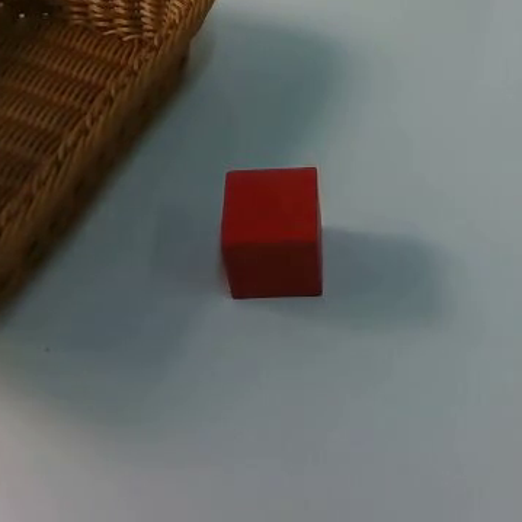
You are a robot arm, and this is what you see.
### Can you tell whether the red cube is broader than 81 millimeters?
A. No
B. Yes
A

### Find the depth of the red cube.
A. 211 millimeters
B. 444 millimeters
C. 100 millimeters
B

### Could you tell me how far apart the basket at (7,74) and the red cube at (272,253) really are?
A. 154 millimeters
B. 475 millimeters
C. 270 millimeters
D. 87 millimeters
C

